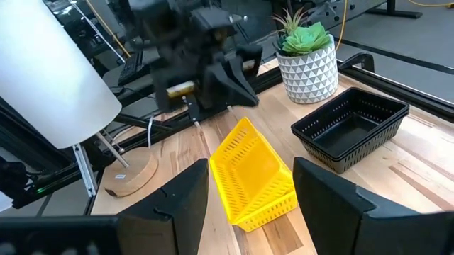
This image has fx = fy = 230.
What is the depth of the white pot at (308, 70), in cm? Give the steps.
Actual size ≈ 12.6 cm
Edges: (283, 81), (336, 64)
Apparent size = √((336 - 283)² + (81 - 64)²) = 56 px
Distance from the camera = focal length × actual size / apparent size = 230 × 12.6 / 56 = 51.8 cm
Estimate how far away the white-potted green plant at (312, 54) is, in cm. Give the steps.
Actual size ≈ 12.4 cm
Edges: (278, 59), (334, 52)
Apparent size = √((334 - 278)² + (59 - 52)²) = 56 px
Distance from the camera = focal length × actual size / apparent size = 230 × 12.4 / 56 = 50.9 cm
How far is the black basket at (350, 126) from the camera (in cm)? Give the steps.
Actual size ≈ 11.9 cm
Edges: (335, 97), (372, 150)
Apparent size = √((372 - 335)² + (150 - 97)²) = 65 px
Distance from the camera = focal length × actual size / apparent size = 230 × 11.9 / 65 = 42.1 cm
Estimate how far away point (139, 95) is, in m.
1.003
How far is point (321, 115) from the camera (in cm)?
44.1
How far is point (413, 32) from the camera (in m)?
2.381
